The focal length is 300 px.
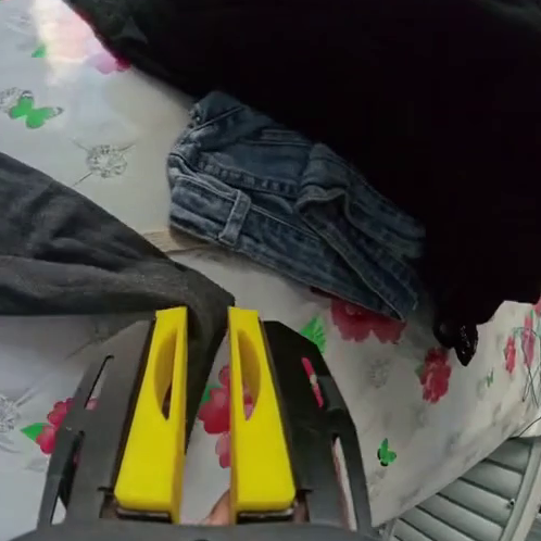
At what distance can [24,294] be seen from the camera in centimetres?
23.3

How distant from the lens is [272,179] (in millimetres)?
373

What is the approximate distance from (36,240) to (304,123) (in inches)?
13.21

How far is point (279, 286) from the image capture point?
403mm

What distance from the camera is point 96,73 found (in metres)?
0.33

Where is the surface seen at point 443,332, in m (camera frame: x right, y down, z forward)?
(0.311, 0.096, 0.504)

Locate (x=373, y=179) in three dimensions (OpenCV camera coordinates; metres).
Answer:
(0.126, -0.110, 0.366)

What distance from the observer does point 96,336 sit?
281 mm

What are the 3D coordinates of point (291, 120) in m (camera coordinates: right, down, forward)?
(0.033, -0.186, 0.368)

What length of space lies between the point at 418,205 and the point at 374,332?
21.5 cm

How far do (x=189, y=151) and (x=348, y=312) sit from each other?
1.014 ft

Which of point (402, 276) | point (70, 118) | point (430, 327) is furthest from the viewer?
point (430, 327)

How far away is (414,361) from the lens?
1.735 feet

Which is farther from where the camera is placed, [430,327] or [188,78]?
[430,327]

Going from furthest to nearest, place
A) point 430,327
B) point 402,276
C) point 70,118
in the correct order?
point 430,327
point 402,276
point 70,118

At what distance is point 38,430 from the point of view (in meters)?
0.23

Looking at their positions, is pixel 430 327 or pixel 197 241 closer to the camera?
pixel 197 241

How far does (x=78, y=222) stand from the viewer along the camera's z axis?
27.9 cm

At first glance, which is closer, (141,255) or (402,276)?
(141,255)

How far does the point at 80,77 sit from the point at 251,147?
24.8 cm

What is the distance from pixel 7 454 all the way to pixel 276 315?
369mm

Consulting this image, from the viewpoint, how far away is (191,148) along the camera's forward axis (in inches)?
13.47

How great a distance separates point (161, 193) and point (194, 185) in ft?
0.15
